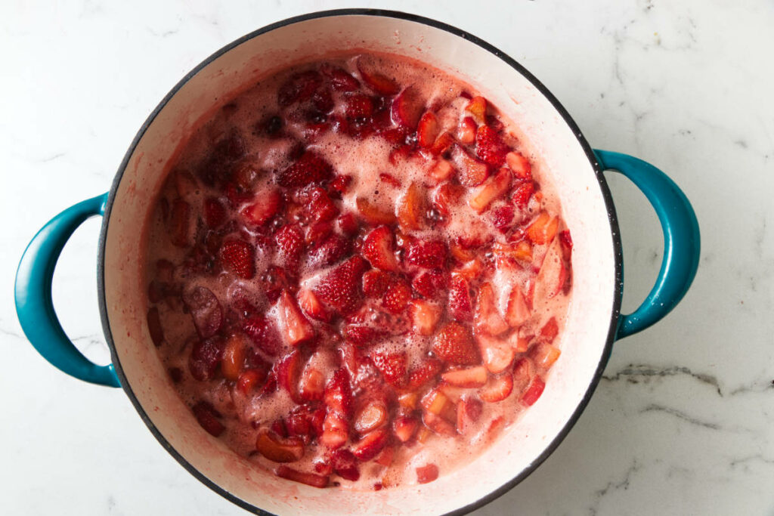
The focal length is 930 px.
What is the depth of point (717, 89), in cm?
50.9
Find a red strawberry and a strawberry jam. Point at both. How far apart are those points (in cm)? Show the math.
Red strawberry: at (343, 285), depth ≈ 48.5 cm
Strawberry jam: at (357, 275), depth ≈ 48.9 cm
Offset across the image ≈ 0.9 cm
Depth offset = 48.9 - 48.5 = 0.4 cm
Straight-line distance = sqrt(offset across the image^2 + depth offset^2) = sqrt(0.9^2 + 0.4^2) = 1.0 cm
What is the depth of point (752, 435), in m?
0.50
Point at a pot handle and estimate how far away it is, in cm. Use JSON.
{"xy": [41, 295], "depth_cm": 42.5}
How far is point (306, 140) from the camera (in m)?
0.49
